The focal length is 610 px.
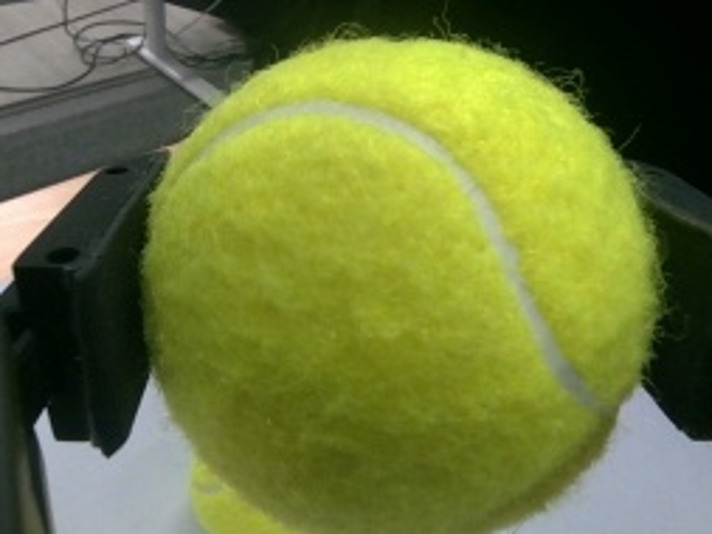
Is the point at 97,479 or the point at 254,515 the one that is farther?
the point at 97,479

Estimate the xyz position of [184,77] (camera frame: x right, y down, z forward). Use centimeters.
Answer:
(-56.3, -62.3, 196.3)

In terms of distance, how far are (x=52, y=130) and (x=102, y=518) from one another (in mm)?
1671

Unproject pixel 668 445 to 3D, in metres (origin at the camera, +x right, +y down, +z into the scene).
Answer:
(0.178, 0.102, 0.356)

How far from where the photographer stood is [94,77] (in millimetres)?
1935

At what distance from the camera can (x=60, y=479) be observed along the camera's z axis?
28.1cm

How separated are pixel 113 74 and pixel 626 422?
201.4 centimetres

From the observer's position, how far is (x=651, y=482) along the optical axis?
1.104ft

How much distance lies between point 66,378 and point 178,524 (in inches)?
9.16

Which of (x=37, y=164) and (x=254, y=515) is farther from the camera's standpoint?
(x=37, y=164)

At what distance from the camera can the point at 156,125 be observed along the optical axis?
1.788 meters

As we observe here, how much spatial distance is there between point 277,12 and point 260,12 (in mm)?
75

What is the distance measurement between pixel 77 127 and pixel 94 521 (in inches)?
66.24

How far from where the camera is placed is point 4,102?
175.6cm

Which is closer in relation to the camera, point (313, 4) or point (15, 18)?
point (313, 4)

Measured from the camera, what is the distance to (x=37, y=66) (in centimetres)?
194.0

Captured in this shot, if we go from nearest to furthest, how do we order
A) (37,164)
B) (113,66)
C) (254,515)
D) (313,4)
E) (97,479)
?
1. (254,515)
2. (97,479)
3. (37,164)
4. (313,4)
5. (113,66)

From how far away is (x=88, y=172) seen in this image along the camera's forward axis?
1570 millimetres

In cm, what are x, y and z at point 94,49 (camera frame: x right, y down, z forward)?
(-91.5, -76.3, 207.6)

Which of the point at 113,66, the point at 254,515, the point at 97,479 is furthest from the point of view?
the point at 113,66

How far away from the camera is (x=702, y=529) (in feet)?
1.052

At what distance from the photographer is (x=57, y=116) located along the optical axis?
174.0 centimetres

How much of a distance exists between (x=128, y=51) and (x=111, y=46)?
8.5cm
